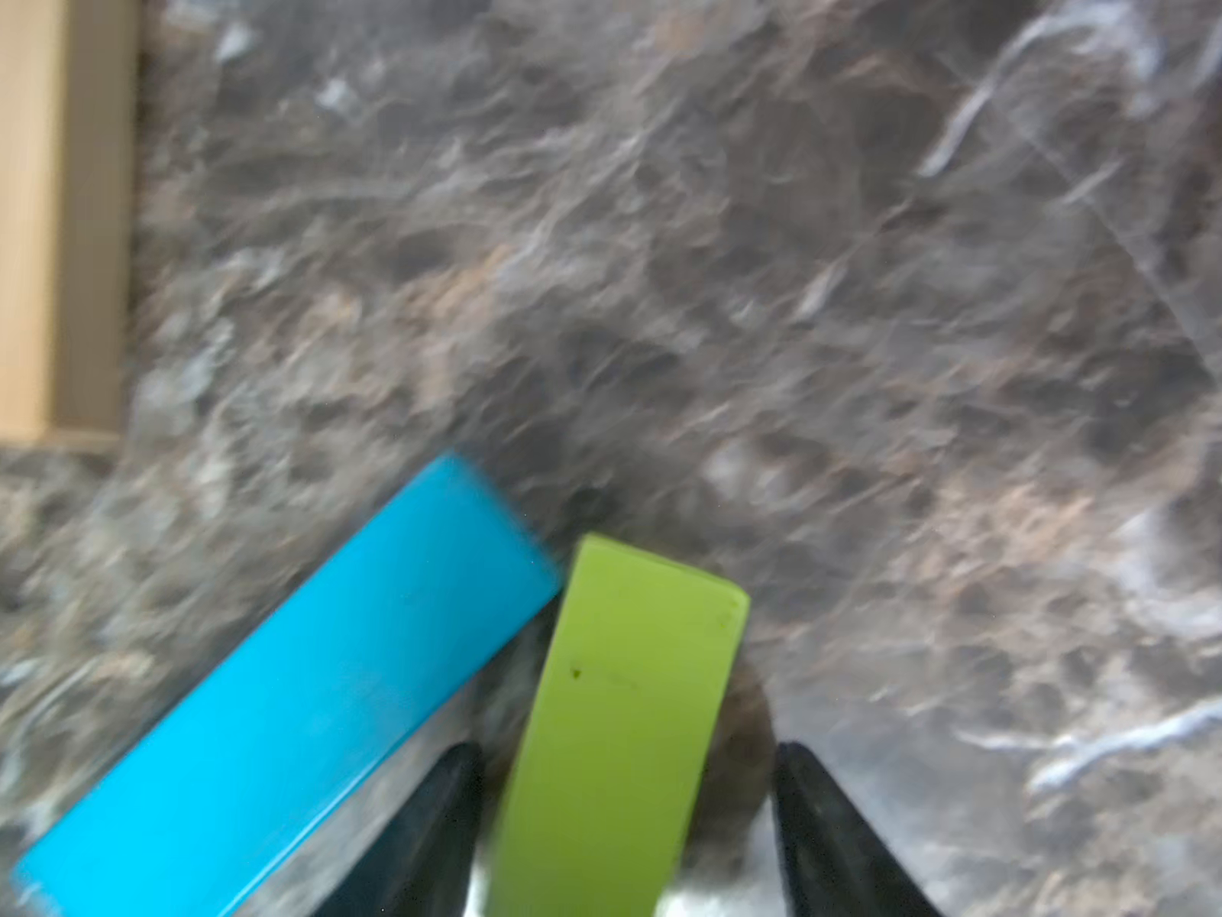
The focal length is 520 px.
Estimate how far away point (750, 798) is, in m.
0.10
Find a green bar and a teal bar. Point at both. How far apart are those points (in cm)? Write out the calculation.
Green bar: at (626, 699), depth ≈ 8.4 cm
Teal bar: at (311, 699), depth ≈ 8.5 cm
Offset in the image plane ≈ 5.2 cm
Depth offset = 8.5 - 8.4 = 0.1 cm
Distance = √(offset in the image plane² + depth offset²) = √(5.2² + 0.1²) = 5.2 cm
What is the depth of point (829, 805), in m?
0.08
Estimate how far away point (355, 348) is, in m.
0.10
